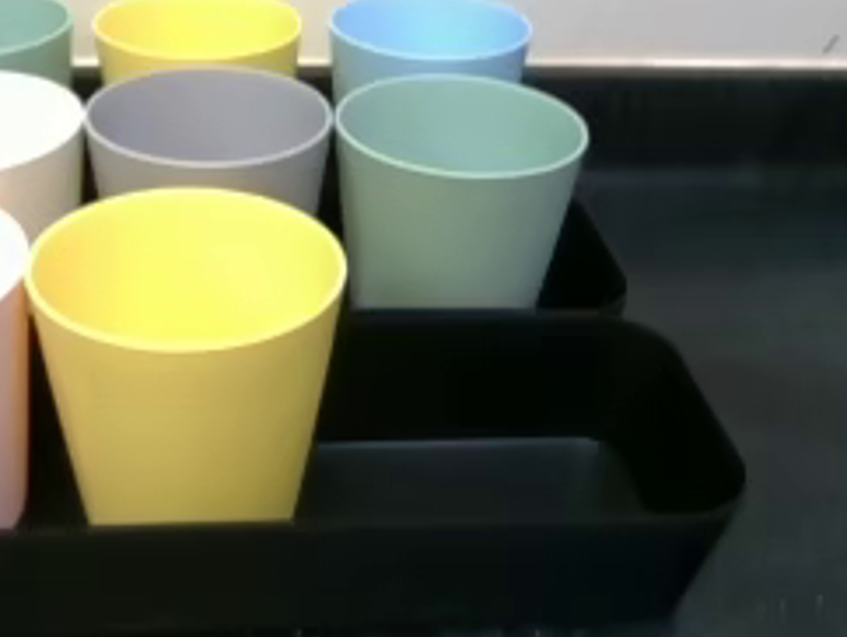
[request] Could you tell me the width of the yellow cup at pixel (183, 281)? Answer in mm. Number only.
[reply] 63
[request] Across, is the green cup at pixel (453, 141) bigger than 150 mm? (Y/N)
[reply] N
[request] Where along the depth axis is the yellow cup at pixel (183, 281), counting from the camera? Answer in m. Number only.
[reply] 0.300
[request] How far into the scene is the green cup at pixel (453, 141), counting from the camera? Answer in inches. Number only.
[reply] 14.5
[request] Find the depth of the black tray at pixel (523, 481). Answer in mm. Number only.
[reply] 335
